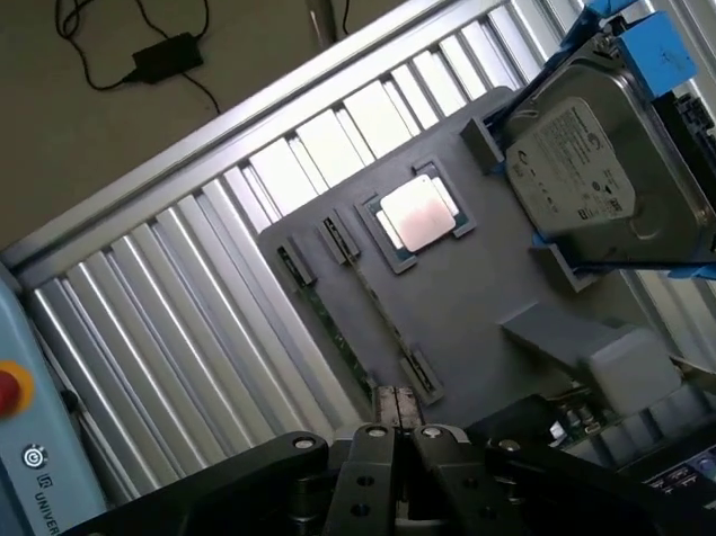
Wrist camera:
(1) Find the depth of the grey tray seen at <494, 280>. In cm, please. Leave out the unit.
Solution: 31.0
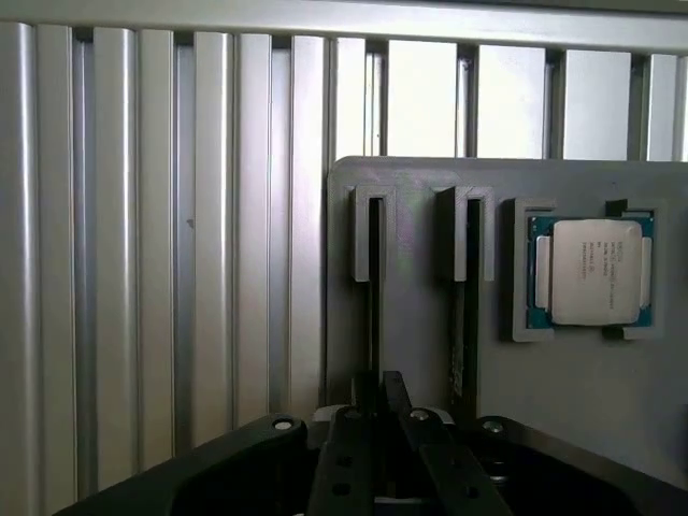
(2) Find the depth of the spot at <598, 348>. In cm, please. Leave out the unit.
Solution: 18.3
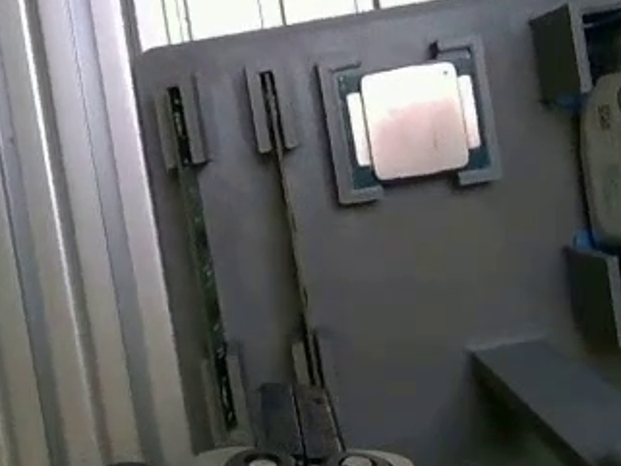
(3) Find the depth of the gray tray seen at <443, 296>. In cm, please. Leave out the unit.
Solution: 32.1
